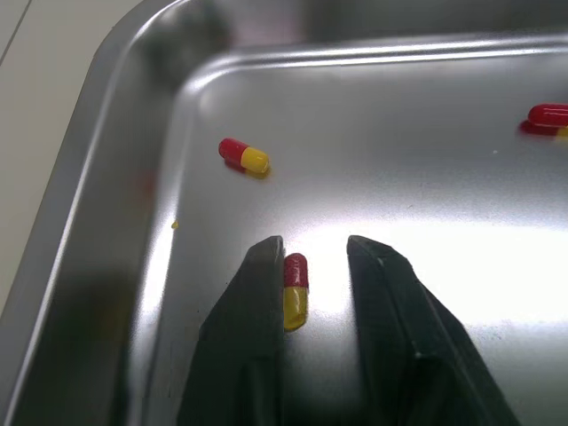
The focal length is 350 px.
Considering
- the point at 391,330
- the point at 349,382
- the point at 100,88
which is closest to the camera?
the point at 391,330

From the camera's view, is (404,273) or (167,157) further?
(167,157)

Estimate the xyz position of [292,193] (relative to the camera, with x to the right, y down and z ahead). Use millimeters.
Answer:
(2, -6, 113)

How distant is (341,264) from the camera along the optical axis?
4.00 inches

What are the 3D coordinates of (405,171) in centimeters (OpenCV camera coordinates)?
(3.8, -1.3, 11.2)

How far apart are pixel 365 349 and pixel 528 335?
0.04 metres

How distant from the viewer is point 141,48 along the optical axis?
11.6 cm

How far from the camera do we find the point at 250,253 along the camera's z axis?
8.3 cm

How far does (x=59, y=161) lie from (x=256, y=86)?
7.1 cm

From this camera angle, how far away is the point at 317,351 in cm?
9.2

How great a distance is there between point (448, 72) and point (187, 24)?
0.10m

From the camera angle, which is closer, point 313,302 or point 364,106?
point 313,302

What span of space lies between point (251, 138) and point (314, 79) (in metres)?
0.04

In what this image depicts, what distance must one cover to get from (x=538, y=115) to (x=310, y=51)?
0.08 meters

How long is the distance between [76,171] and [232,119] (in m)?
0.05

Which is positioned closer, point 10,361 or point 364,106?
point 10,361

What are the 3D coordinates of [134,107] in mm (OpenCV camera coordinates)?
(-49, -34, 112)

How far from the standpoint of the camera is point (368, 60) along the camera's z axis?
132mm

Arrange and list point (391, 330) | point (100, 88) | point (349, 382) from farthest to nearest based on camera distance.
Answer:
point (100, 88)
point (349, 382)
point (391, 330)

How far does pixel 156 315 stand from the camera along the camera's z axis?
100mm

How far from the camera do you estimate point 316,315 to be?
96 mm

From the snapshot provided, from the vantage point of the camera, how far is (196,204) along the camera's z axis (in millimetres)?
114

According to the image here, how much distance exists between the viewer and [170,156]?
121 millimetres
